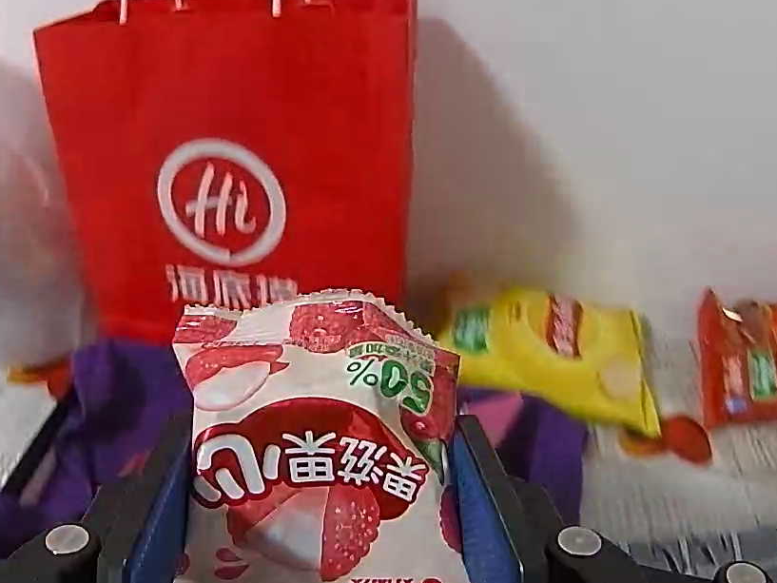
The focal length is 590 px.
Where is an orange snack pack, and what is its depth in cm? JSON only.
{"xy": [774, 362], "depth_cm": 37.1}
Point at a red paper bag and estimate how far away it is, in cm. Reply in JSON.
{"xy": [235, 135], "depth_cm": 31.9}
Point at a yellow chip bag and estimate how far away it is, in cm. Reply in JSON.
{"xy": [573, 354], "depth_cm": 39.8}
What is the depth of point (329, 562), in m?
0.094
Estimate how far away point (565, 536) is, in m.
0.076
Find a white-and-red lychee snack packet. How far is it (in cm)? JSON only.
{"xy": [324, 526], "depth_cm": 9.7}
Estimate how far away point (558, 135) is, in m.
0.397
